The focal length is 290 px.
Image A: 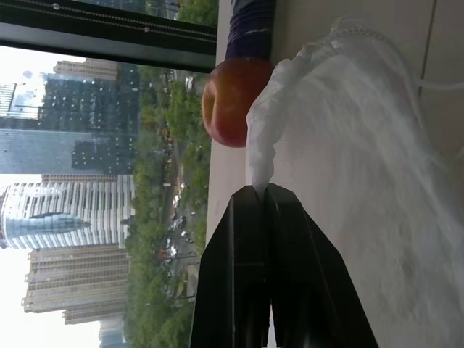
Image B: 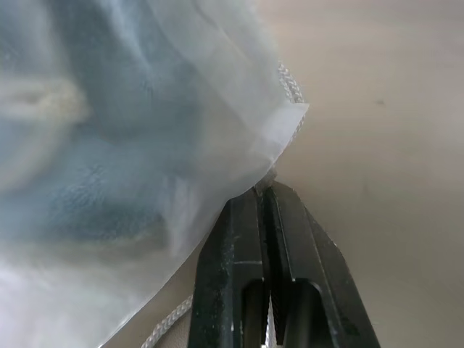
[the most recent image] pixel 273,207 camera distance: 7.0 cm
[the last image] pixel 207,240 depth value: 6.7 cm
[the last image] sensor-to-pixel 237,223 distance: 6.9 cm
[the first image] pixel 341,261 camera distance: 6.5 cm
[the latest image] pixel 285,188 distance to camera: 7.7 cm
